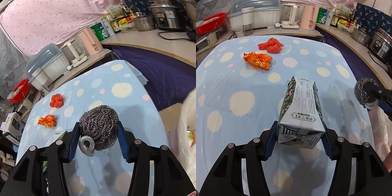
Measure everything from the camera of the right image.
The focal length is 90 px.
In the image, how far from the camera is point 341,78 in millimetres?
272

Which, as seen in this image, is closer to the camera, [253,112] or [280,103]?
[253,112]

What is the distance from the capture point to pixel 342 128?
0.182 metres

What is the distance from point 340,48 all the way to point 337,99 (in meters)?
0.566

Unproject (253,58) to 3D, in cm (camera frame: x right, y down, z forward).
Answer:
(-10.4, -10.0, 20.5)

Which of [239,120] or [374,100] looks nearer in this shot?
[374,100]

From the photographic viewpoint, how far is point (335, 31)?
585 mm

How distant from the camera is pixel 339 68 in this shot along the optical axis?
29.8 cm

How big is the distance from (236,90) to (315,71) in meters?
0.223

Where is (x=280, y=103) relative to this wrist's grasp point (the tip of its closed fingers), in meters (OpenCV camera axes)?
(-0.035, -0.024, 0.064)

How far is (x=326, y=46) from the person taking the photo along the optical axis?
1.265ft

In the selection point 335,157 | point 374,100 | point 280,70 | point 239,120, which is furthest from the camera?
point 280,70

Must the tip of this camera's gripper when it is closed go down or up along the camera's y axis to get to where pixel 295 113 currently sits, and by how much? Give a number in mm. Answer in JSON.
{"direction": "up", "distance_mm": 19}

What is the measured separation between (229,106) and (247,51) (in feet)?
0.744

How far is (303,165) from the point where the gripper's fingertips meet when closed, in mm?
87

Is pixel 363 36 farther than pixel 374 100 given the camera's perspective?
Yes

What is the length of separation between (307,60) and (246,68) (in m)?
0.194

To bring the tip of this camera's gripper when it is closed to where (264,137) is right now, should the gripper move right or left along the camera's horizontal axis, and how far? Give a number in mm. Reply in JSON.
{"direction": "left", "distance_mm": 35}

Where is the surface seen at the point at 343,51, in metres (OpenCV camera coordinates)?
(0.362, -0.343, 0.554)

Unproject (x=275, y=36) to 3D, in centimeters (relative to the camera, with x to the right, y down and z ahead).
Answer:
(-9.3, -29.4, 36.9)

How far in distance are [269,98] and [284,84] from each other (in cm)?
5.1

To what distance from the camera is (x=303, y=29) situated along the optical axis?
0.600 m

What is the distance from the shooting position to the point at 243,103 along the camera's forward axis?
18.0cm

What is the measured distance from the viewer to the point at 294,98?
109 mm

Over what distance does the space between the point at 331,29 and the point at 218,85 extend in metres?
0.863

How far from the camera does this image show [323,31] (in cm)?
61.2

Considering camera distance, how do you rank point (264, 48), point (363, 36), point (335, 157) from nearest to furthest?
1. point (335, 157)
2. point (264, 48)
3. point (363, 36)
